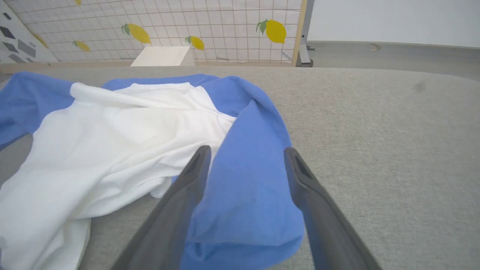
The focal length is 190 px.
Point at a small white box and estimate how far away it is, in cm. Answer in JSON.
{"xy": [155, 56], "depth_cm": 79.6}
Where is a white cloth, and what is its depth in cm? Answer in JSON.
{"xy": [119, 141], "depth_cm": 20.9}
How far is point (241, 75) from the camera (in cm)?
32.1
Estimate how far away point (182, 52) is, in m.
0.796
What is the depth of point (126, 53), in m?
0.890
